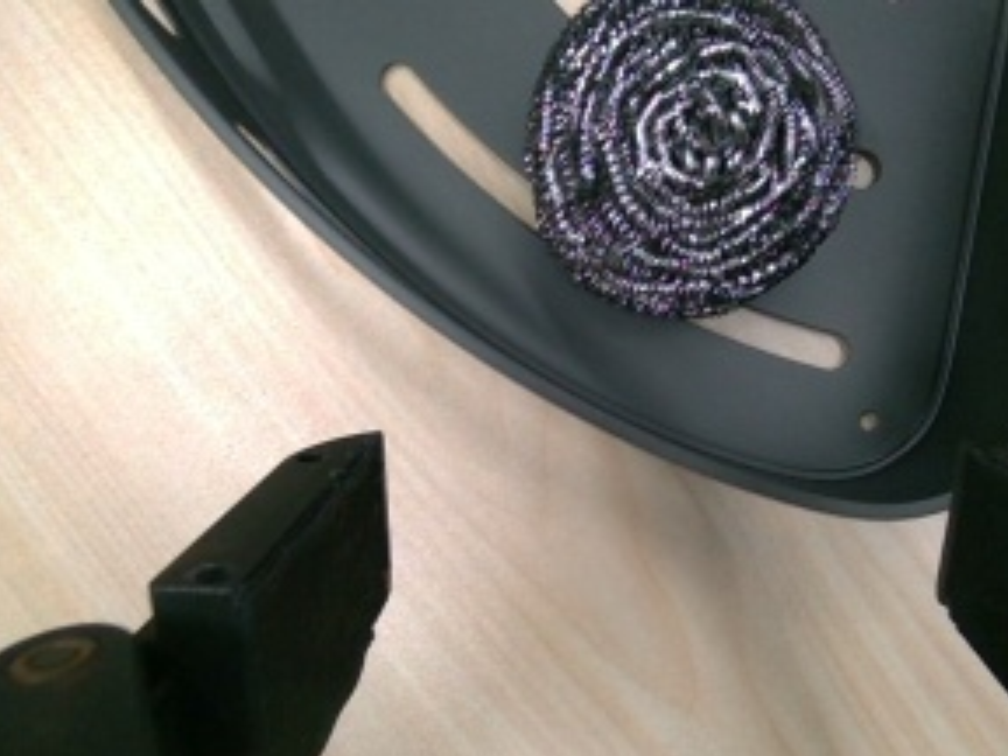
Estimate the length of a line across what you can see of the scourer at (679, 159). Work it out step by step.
Actual span: about 5.8 cm
Endpoints: (526, 159), (855, 159)
Apparent span = 855 - 526 = 329 px
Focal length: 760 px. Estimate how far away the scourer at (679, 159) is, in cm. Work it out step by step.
Depth = focal length * actual span / apparent span = 760 * 5.8 / 329 = 13.4 cm
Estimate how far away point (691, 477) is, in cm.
17.4
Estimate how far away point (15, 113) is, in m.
0.17
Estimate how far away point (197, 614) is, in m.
0.06
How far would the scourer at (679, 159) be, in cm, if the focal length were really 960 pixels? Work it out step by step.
Depth = focal length * actual span / apparent span = 960 * 5.8 / 329 = 16.9 cm
